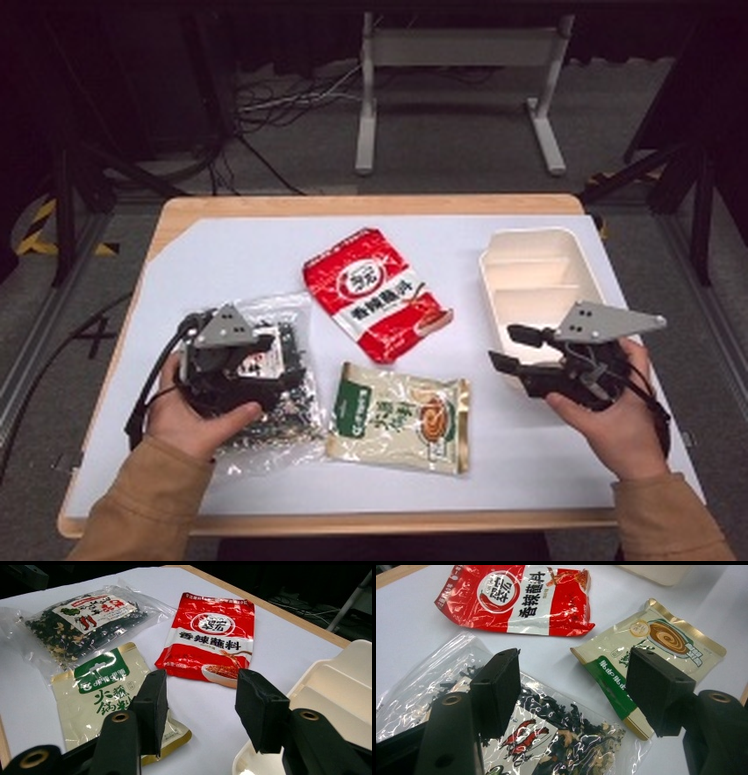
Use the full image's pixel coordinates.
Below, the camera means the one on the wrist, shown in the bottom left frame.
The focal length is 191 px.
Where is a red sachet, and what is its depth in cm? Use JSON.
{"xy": [210, 637], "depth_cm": 35.2}
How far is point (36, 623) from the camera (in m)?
0.329
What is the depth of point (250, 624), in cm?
36.8
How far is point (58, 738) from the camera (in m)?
0.223
